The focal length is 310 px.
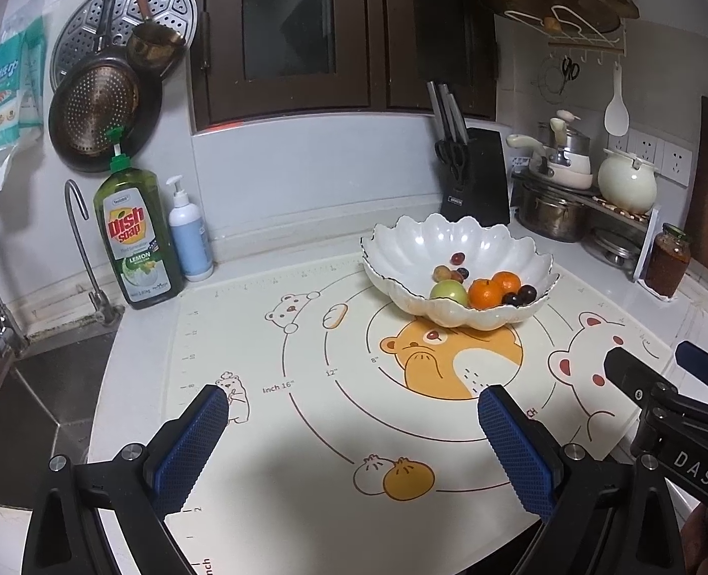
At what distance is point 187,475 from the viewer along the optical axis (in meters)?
0.07

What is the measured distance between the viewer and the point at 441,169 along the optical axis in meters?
0.68

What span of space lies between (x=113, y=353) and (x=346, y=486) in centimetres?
37.2

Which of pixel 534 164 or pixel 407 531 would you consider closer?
pixel 407 531

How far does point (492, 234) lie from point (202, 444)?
53.0 centimetres

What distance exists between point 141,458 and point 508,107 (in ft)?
3.16

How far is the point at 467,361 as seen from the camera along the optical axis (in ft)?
1.07

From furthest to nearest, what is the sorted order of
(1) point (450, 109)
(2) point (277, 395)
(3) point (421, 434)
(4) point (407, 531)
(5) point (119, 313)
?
(1) point (450, 109), (5) point (119, 313), (2) point (277, 395), (3) point (421, 434), (4) point (407, 531)

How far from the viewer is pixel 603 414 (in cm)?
23.4

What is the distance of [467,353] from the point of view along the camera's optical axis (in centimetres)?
33.8

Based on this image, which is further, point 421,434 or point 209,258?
point 209,258

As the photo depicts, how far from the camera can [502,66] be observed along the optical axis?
24.64 inches

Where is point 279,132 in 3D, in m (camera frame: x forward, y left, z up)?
(0.503, 0.136, 0.284)

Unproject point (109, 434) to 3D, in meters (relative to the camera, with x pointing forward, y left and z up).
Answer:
(0.231, 0.269, -0.158)

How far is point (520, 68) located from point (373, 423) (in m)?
0.91

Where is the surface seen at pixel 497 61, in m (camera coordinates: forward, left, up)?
(0.630, -0.402, 0.643)

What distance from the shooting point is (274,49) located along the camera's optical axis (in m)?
0.47

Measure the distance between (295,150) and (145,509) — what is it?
0.58m

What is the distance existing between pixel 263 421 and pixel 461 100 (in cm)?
83.0

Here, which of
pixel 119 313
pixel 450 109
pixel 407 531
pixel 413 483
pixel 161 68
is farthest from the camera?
pixel 450 109

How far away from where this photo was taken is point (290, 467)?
227 millimetres

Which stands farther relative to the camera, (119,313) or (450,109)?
(450,109)

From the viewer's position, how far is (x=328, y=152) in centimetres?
55.9
